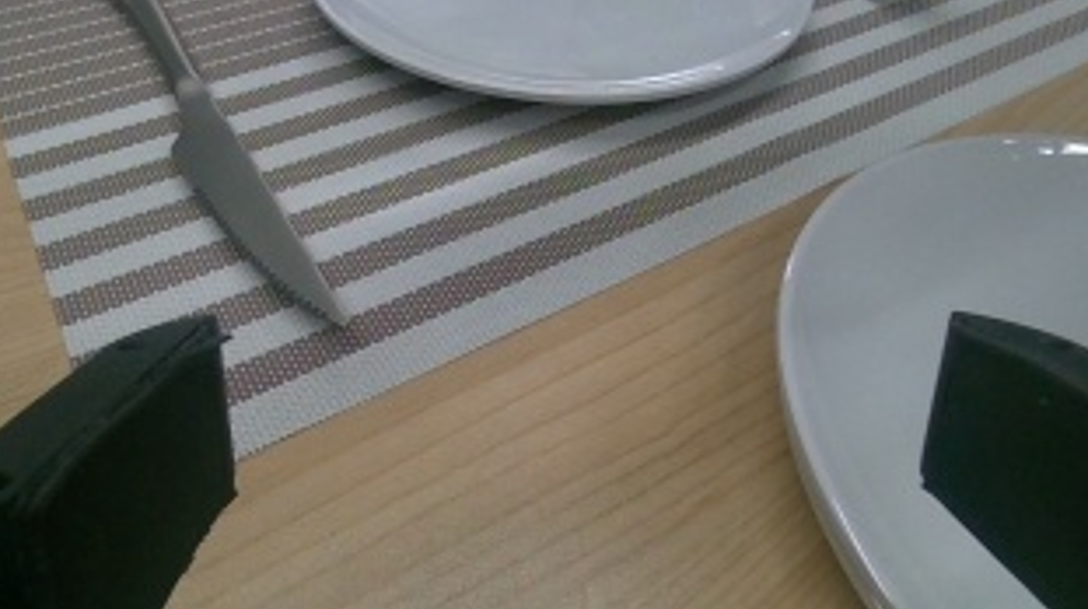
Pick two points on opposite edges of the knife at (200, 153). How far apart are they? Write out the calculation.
Physical span ≈ 2.0 cm
Opposite edges: (180, 166), (234, 134)
Span in the image = √((234 - 180)² + (166 - 134)²) = 63 px
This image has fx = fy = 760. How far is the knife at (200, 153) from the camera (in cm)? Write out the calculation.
Distance from the camera = focal length · physical span / span in the image = 760 · 2.0 / 63 = 24.1 cm
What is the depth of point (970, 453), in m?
0.093
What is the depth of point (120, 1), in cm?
29.6
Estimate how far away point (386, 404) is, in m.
0.184
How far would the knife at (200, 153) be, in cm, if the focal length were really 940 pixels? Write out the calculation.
Distance from the camera = focal length · physical span / span in the image = 940 · 2.0 / 63 = 29.8 cm
